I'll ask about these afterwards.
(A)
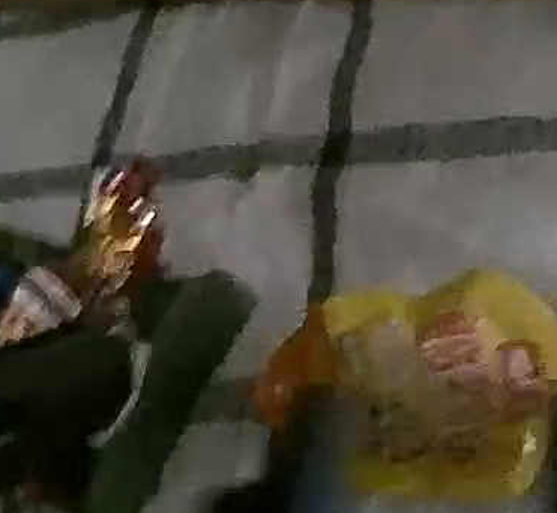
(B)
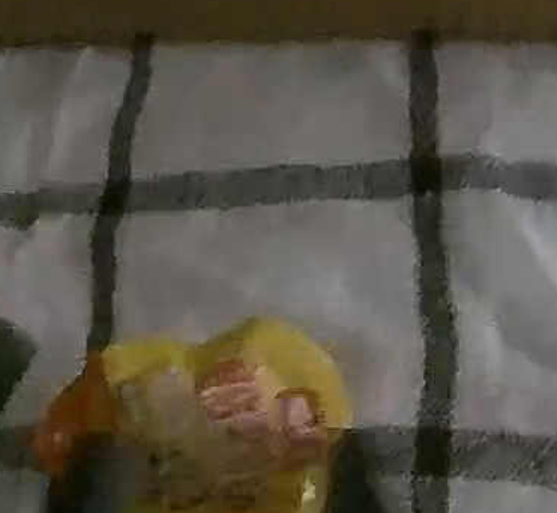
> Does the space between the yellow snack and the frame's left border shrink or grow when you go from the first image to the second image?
shrink
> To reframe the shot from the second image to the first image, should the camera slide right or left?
left
